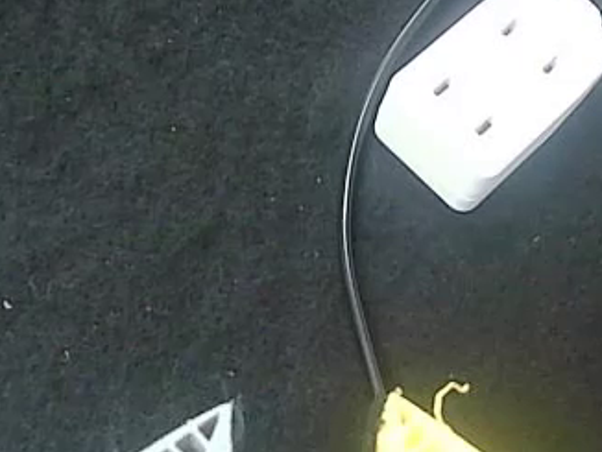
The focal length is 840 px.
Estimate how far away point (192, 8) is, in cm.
19.1
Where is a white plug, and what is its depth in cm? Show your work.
Pixel: (486, 93)
Edge pixels: (448, 32), (548, 135)
Size in the image = sqrt((548 - 448)**2 + (135 - 32)**2) = 144 px
Actual size ~ 3.0 cm
Depth = focal length * actual size / size in the image = 840 * 3.0 / 144 = 17.5 cm
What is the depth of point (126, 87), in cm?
18.3
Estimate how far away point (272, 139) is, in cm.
18.2
